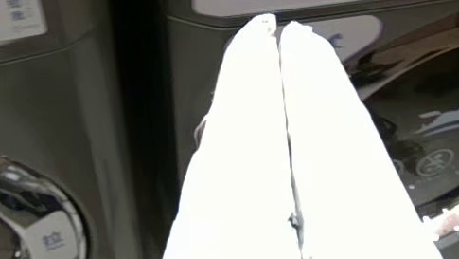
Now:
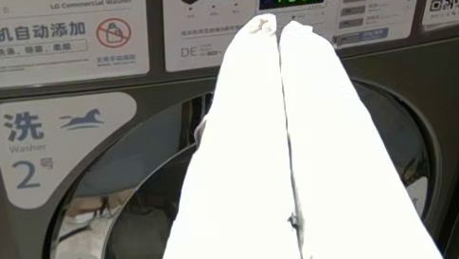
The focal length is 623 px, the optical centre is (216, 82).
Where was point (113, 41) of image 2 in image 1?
out of view
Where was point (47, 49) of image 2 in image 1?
out of view
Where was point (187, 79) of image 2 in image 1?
out of view
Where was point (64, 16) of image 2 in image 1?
out of view
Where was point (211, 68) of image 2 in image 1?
out of view
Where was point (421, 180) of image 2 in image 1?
out of view
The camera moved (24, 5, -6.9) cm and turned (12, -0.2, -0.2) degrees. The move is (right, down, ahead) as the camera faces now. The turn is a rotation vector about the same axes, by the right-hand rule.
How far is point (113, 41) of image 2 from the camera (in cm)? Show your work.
Match in image 1: out of view, so can't triangulate
Depth by eye ~ 60.4 cm
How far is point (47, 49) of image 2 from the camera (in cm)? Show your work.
Match in image 1: out of view, so can't triangulate
Depth by eye ~ 59.5 cm
